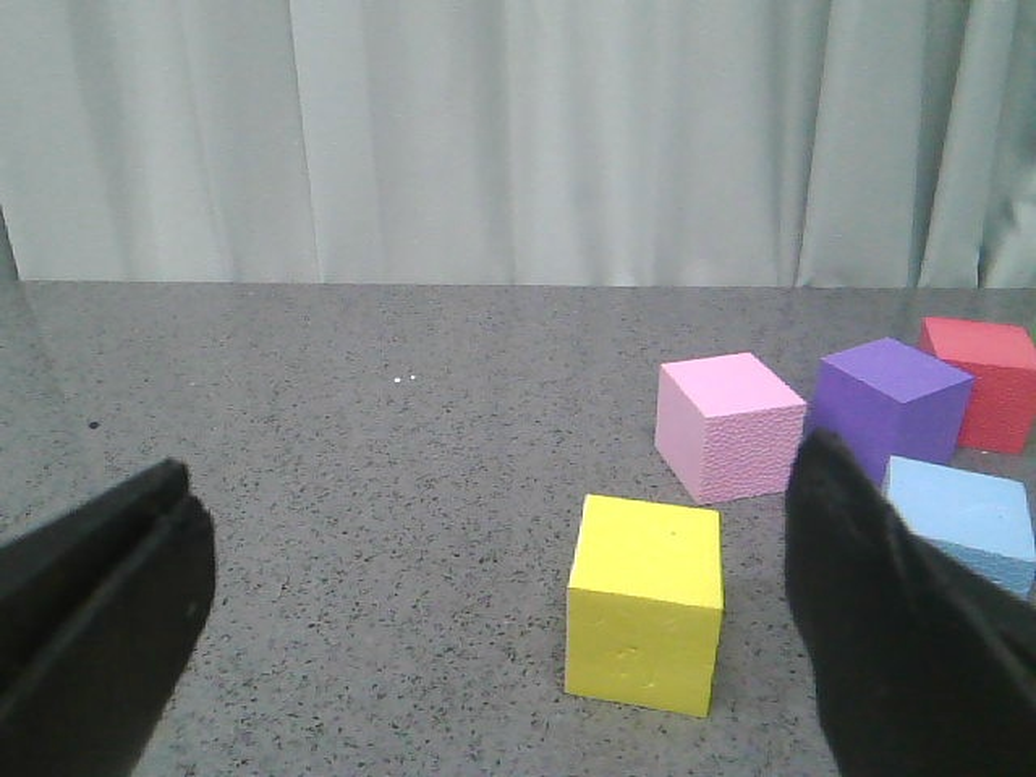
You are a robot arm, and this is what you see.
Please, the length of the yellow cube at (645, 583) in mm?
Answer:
roughly 83 mm
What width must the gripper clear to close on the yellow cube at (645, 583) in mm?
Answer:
roughly 59 mm
